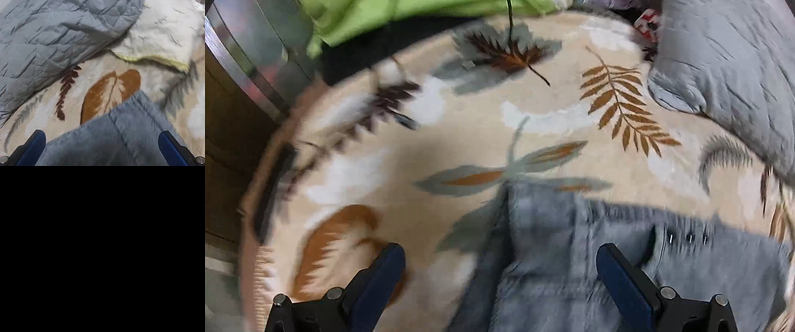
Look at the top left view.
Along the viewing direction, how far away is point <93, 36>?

28.2 cm

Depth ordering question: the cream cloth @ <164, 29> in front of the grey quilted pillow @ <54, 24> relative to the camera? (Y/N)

Y

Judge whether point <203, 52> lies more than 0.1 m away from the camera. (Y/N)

Y

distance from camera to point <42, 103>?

32.9 cm

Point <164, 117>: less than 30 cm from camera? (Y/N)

Y

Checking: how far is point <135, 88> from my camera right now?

24.5 cm

